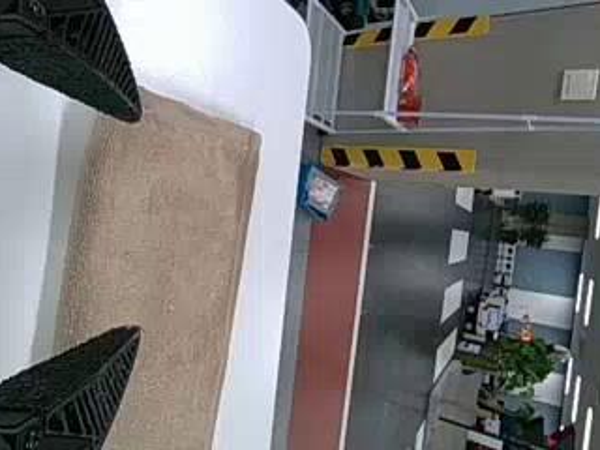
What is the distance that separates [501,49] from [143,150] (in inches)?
77.32

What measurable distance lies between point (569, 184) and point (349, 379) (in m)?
2.037

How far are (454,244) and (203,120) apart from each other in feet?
22.075

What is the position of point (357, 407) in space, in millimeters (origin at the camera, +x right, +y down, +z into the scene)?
(478, 1528, 3384)

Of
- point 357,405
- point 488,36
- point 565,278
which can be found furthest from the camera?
point 565,278

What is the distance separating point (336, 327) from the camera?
2841mm

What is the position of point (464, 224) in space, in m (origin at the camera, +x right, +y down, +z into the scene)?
(2.912, -0.018, 7.176)

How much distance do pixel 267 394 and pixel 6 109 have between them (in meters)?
0.385

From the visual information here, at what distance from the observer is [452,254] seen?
6.507 metres

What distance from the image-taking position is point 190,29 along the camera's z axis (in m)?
0.324

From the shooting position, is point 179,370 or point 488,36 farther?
point 488,36

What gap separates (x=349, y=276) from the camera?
9.590ft

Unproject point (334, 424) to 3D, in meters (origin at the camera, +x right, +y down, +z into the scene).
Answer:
(0.257, 1.474, 2.988)

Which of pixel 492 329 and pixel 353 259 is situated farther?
pixel 492 329

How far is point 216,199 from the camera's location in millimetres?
352

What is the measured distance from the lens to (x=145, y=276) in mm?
294

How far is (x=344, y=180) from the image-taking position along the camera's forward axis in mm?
2645

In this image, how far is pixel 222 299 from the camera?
0.369m

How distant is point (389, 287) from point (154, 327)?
3.629 meters

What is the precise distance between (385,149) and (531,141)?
64.7 cm

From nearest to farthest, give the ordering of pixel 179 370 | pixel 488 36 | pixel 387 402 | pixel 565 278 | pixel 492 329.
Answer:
pixel 179 370 → pixel 488 36 → pixel 387 402 → pixel 492 329 → pixel 565 278

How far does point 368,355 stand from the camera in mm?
3493

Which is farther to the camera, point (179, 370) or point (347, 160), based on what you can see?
point (347, 160)
